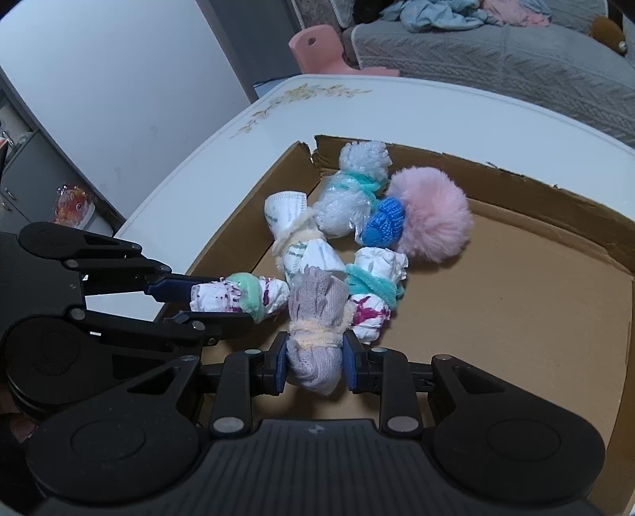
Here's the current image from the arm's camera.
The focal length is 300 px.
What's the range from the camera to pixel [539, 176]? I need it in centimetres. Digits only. 17.9
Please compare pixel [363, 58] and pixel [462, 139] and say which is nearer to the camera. pixel [462, 139]
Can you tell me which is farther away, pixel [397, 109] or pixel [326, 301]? pixel [397, 109]
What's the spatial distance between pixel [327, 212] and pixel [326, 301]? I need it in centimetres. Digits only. 6.3
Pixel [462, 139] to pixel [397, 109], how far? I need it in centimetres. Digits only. 8.6
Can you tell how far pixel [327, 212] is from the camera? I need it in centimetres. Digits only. 17.0
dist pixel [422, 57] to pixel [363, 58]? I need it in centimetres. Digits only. 17.8
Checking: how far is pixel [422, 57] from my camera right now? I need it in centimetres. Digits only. 61.0
